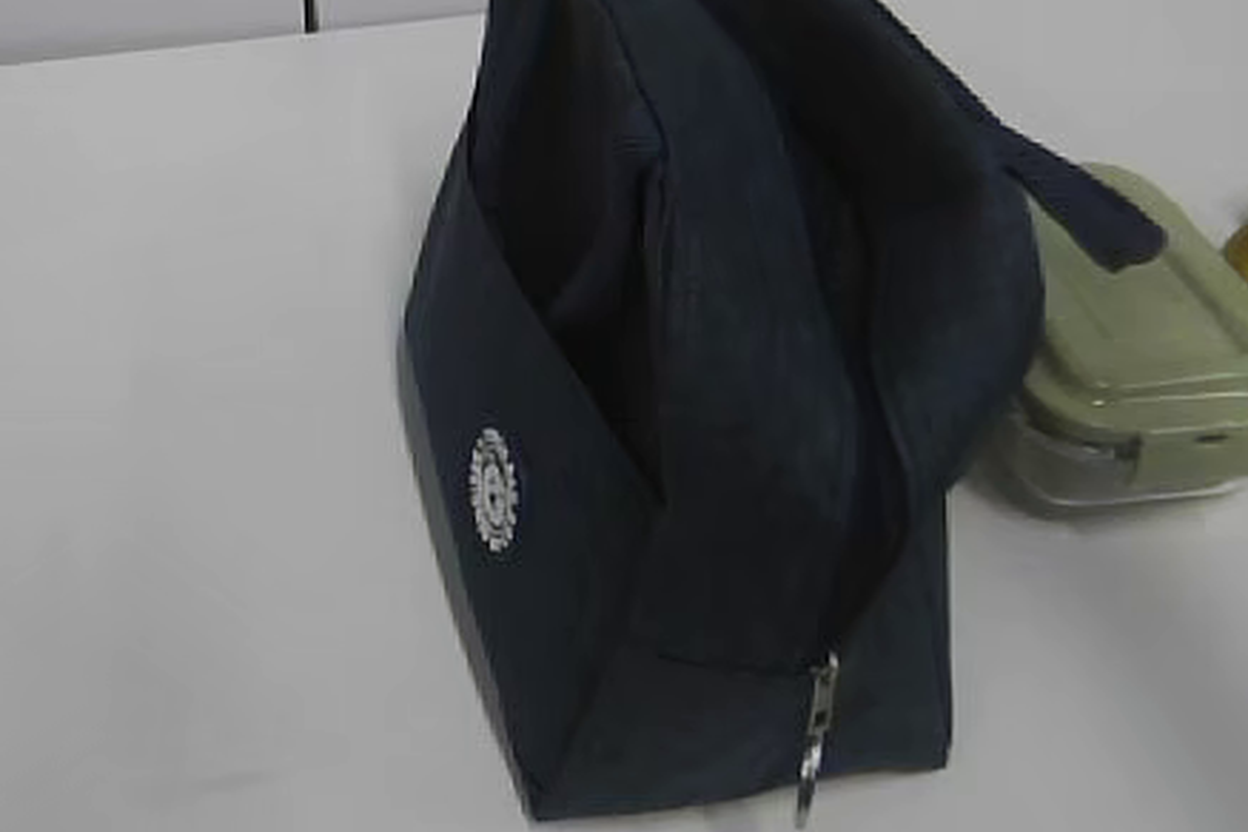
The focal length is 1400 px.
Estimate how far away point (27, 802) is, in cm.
38.5
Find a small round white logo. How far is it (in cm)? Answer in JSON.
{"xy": [491, 465], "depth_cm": 40.2}
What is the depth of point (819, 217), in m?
0.323
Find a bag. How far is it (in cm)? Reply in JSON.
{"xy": [725, 300], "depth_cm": 29.6}
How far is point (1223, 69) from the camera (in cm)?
67.3
